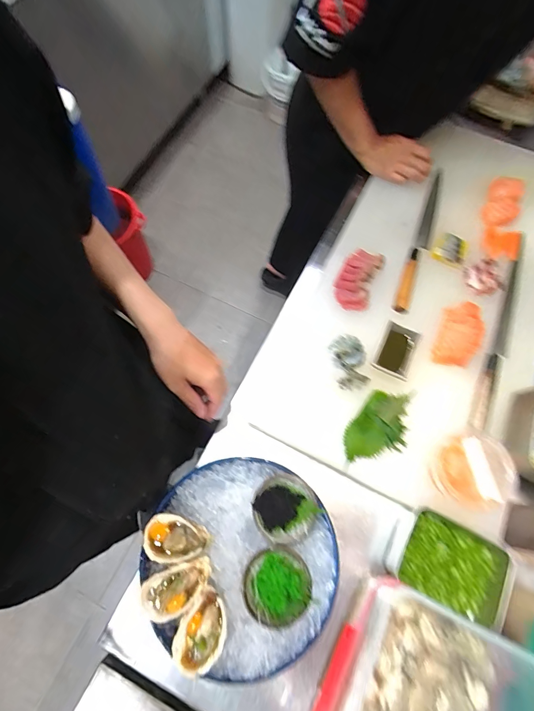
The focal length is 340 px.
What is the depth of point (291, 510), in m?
0.419
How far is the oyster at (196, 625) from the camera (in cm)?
39.6
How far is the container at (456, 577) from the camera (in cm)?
46.6
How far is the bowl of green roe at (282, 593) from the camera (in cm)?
40.9
